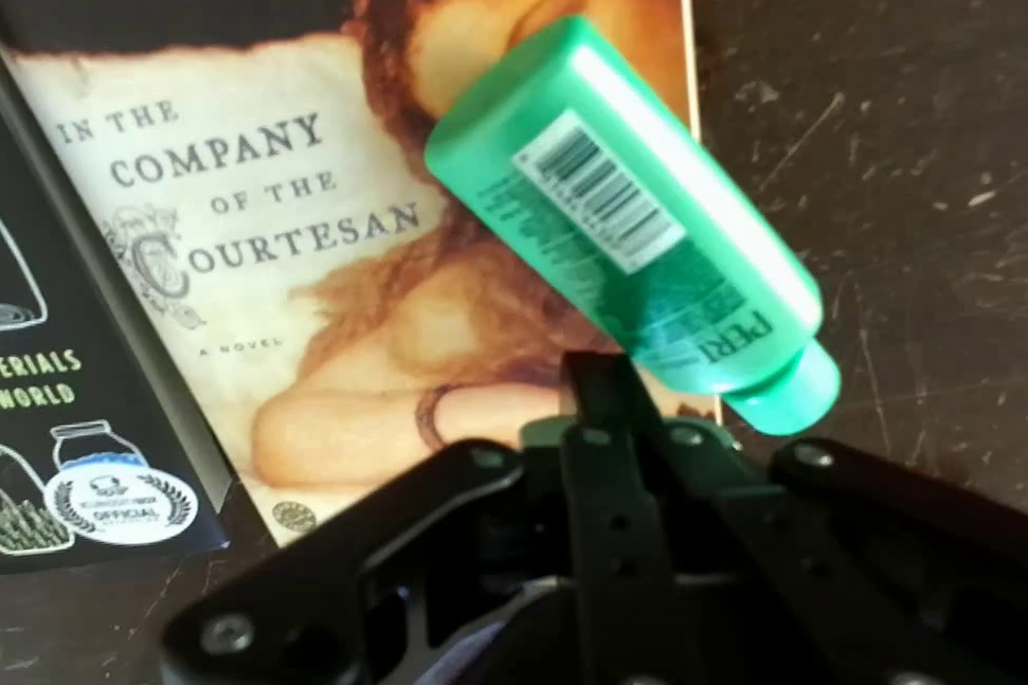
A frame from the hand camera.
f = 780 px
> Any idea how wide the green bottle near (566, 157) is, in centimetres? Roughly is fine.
4 cm
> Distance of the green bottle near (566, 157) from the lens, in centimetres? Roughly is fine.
13 cm
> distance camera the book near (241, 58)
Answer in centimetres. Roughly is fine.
15 cm
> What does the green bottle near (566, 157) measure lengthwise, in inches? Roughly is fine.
4 in
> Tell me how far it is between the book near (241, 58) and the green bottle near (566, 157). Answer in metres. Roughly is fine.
0.07 m
